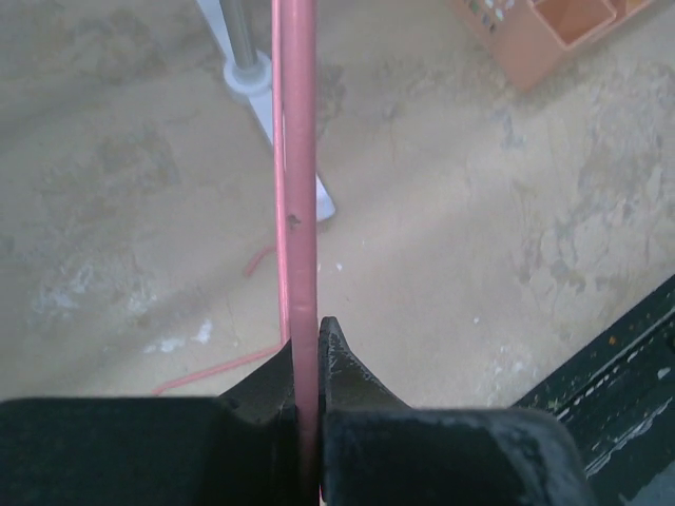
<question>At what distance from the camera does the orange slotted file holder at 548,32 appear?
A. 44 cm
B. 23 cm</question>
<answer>A</answer>
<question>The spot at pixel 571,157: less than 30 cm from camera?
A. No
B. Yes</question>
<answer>A</answer>
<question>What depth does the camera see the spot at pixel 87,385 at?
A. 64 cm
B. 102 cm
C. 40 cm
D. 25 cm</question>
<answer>C</answer>
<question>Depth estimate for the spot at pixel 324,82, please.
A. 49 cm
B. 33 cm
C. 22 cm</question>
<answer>A</answer>
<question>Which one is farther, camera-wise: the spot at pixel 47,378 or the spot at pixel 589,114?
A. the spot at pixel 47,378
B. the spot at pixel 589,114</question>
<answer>B</answer>
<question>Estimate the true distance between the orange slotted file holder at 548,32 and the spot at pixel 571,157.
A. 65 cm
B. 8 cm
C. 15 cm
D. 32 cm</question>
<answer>C</answer>
